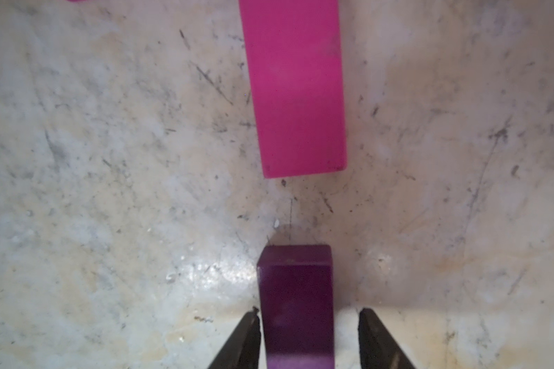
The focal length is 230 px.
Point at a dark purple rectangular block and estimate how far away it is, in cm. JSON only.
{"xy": [295, 298], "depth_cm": 8.8}
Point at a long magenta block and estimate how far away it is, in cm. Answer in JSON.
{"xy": [295, 82], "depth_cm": 7.5}
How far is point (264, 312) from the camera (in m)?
0.090
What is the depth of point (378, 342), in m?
0.075
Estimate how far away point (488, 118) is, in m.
0.089
